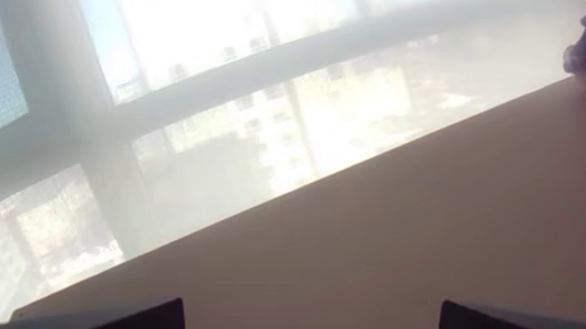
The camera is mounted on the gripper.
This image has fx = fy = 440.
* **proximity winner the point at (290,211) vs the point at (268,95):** point at (290,211)
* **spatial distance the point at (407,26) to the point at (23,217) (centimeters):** 76
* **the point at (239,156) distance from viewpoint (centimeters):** 72
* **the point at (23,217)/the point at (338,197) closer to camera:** point at (338,197)
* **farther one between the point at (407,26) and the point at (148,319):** point at (407,26)
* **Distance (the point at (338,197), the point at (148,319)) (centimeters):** 41
